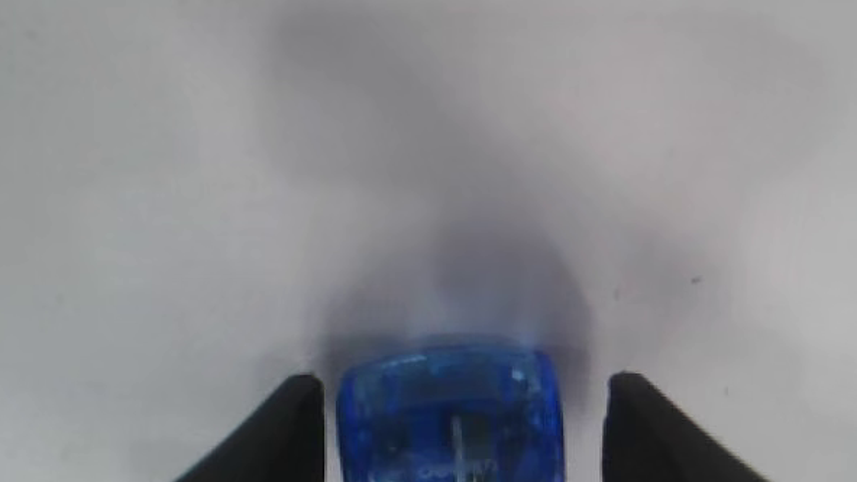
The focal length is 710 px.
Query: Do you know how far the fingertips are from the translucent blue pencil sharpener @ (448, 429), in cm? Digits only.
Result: 1.2
